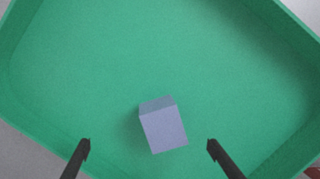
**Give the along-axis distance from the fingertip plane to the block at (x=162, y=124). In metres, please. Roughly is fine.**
approx. 0.01 metres

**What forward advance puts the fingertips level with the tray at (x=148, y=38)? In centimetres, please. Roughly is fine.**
approx. 4 centimetres

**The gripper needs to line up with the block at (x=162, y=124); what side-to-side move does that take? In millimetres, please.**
right: 11 millimetres

